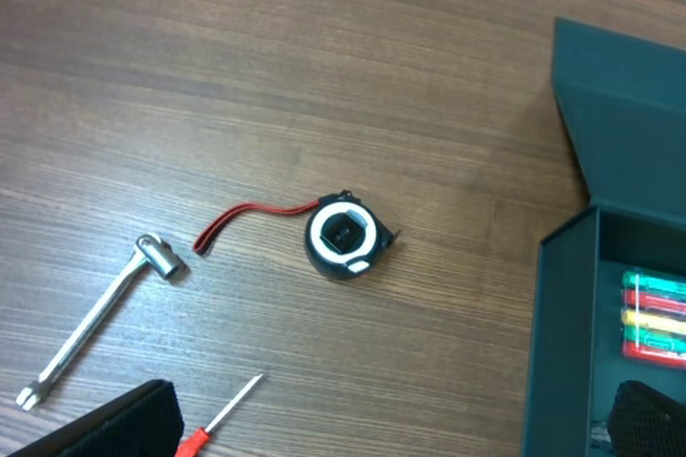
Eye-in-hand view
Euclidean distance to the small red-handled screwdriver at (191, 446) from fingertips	249 mm
